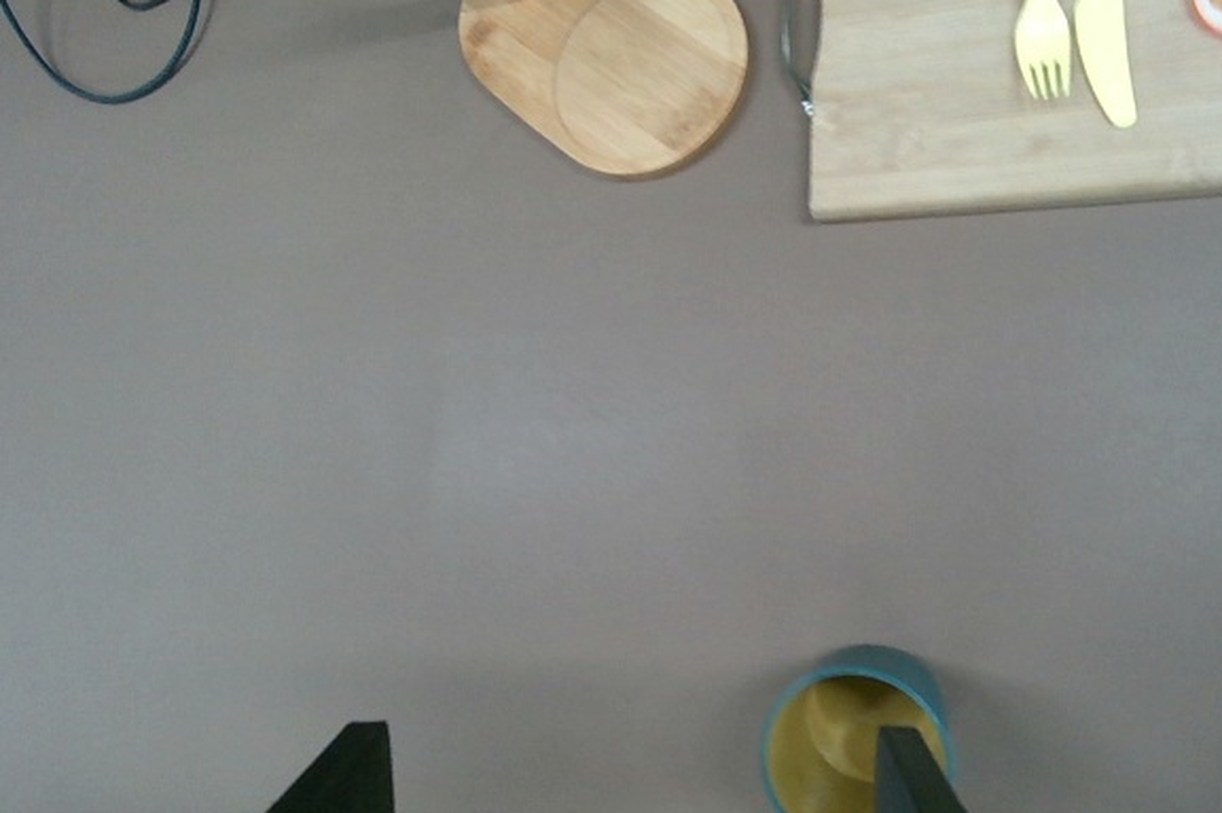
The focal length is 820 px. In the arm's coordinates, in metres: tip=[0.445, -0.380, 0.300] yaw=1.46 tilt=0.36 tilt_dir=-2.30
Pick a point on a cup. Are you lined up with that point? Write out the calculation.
Cup: pixel (863, 687)
Spot straight below the gripper: (830, 633)
Error right in the image ≈ 0.018 m
Error up in the image ≈ -0.027 m
Image right, in the arm's axes = (cos(yaw), sin(yaw)) = (cos(1.46), sin(1.46)) = (0.111, 0.994)
Image up, in the arm's axes = (-sin(yaw), cos(yaw)) = (-0.994, 0.111)
Move = error right × image right + error up × image up = 0.018 × (0.111, 0.994) + (-0.027) × (-0.994, 0.111) = (0.029, 0.015) m
Goal = tip + move = (0.445, -0.380) + (0.029, 0.015) = (0.474, -0.365) m
Length of the move = √(0.029² + 0.015²) = 0.033 m
Lined up (within 0.02 m)? 0.033 ≥ 0.02, so no
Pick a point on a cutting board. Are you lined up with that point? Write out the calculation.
Cutting board: pixel (928, 125)
Spot straight below the gripper: (830, 633)
Error right in the image ≈ 0.068 m
Error up in the image ≈ 0.275 m
Image right, in the arm's axes = (cos(yaw), sin(yaw)) = (cos(1.46), sin(1.46)) = (0.111, 0.994)
Image up, in the arm's axes = (-sin(yaw), cos(yaw)) = (-0.994, 0.111)
Move = error right × image right + error up × image up = 0.068 × (0.111, 0.994) + 0.275 × (-0.994, 0.111) = (-0.266, 0.098) m
Goal = tip + move = (0.445, -0.380) + (-0.266, 0.098) = (0.179, -0.282) m
Length of the move = √((-0.266)² + 0.098²) = 0.283 m
Lined up (within 0.02 m)? 0.283 ≥ 0.02, so no
